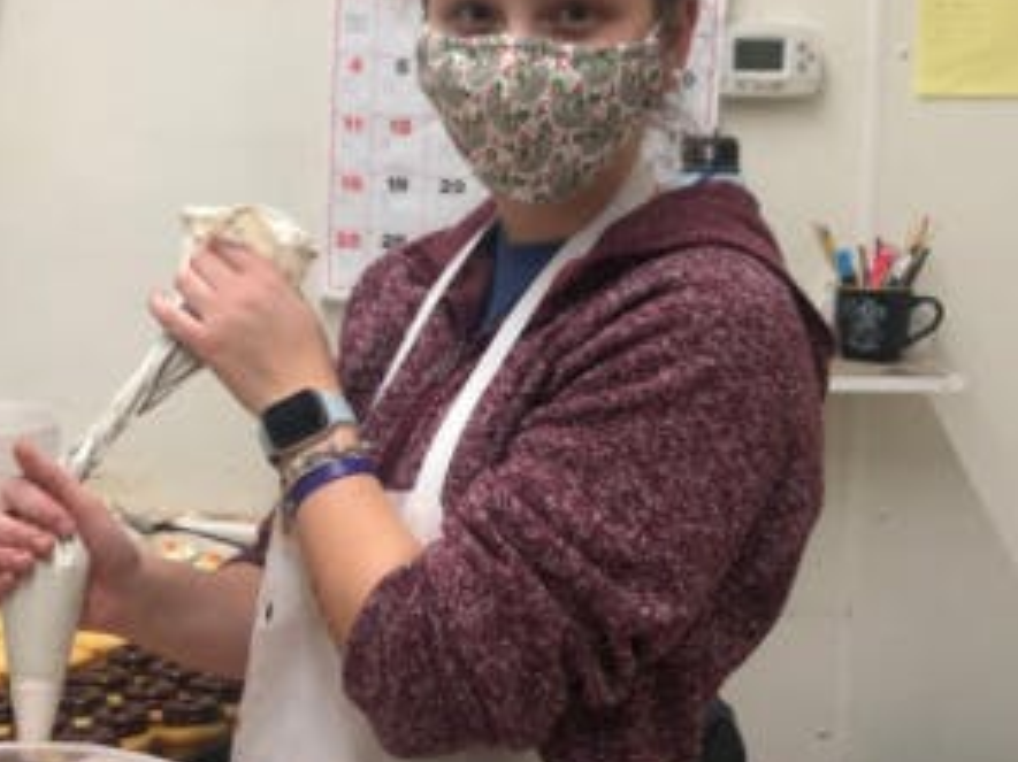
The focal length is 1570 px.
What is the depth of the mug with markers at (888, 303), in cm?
199.3
